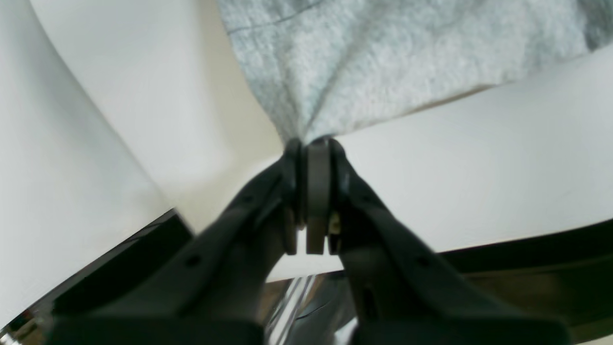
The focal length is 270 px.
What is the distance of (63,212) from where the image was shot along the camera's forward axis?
0.42 meters

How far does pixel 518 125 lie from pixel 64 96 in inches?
22.62

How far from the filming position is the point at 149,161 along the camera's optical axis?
1.068ft

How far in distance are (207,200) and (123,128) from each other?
131 millimetres

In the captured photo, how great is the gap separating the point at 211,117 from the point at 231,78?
0.157 feet

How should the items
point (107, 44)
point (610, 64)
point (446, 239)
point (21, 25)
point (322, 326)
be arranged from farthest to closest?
point (322, 326) → point (21, 25) → point (107, 44) → point (446, 239) → point (610, 64)

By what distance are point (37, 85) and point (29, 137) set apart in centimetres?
8.1

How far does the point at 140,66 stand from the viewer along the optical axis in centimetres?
27.8

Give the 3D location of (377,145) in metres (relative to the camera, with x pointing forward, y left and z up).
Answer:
(0.211, -0.057, 0.021)

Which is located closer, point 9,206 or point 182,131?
point 182,131

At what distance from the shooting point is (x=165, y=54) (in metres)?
0.26

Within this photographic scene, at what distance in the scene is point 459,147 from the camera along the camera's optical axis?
7.28 inches

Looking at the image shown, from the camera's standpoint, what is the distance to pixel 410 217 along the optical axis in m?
0.23

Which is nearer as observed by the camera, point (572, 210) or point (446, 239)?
point (572, 210)

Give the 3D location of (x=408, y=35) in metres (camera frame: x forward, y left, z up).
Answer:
(0.143, -0.055, 0.074)

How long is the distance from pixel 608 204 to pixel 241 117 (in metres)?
0.28

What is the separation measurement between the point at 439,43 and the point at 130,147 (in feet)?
1.12

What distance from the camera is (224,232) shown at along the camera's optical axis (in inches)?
2.80

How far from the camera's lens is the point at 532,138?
0.16 metres

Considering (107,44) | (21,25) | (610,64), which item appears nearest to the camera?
(610,64)

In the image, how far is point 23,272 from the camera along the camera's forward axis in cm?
37.8

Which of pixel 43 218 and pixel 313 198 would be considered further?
pixel 43 218

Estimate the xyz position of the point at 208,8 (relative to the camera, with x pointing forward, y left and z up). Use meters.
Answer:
(0.221, 0.080, 0.134)
